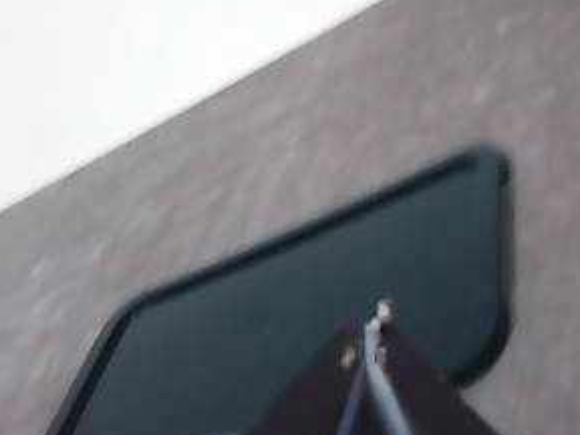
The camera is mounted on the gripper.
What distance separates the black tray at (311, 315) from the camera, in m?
Depth: 0.435 meters.

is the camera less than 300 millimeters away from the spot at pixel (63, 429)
Nope

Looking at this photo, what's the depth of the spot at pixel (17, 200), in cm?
Maybe 99.7 centimeters.

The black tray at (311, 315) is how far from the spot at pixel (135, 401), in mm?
It comes to 109 millimeters.

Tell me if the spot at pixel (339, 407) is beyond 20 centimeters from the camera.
Nope

